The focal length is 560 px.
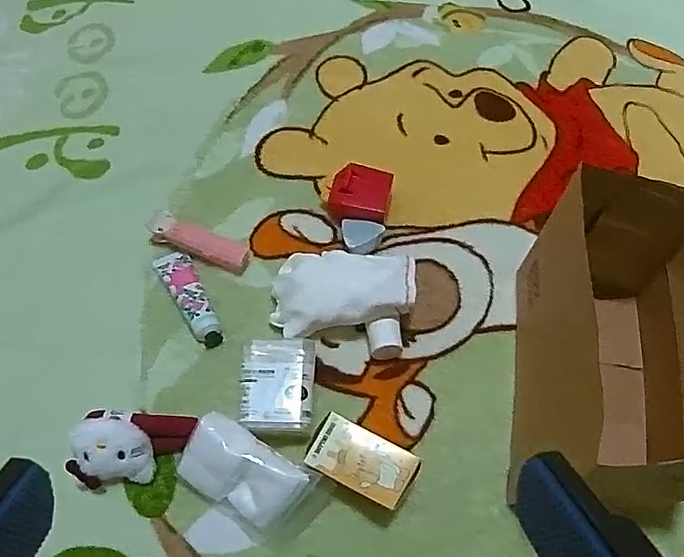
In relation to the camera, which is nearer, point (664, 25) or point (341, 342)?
point (341, 342)

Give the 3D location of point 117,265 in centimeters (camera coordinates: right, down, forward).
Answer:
(-22.1, -1.4, 52.3)

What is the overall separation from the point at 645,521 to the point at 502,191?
0.366m

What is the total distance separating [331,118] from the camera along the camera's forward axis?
2.083 ft

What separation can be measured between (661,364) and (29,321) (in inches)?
23.84

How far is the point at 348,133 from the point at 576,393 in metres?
0.394

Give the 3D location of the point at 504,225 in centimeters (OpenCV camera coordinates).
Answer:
(16.9, -5.5, 56.7)

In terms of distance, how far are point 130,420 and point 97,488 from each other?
0.066 meters

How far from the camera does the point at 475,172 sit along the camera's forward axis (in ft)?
1.973

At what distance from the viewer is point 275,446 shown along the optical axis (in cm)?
44.7

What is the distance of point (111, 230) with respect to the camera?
54.3cm

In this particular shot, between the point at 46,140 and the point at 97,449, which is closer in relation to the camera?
the point at 97,449

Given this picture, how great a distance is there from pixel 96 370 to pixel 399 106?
0.447 m

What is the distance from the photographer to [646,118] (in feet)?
2.263

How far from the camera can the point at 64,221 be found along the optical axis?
0.545 meters

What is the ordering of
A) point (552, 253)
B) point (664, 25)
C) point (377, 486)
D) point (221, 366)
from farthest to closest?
point (664, 25) > point (221, 366) > point (552, 253) > point (377, 486)

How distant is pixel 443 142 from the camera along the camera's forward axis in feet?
2.044

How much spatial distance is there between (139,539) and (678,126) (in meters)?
0.838

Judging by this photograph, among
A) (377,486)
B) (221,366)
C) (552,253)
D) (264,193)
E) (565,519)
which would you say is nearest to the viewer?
(565,519)

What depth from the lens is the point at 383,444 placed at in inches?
16.07

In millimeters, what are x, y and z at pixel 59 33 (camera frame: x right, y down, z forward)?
(-422, -382, 722)

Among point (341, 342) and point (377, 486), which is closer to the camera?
point (377, 486)

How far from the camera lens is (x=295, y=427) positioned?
0.433m
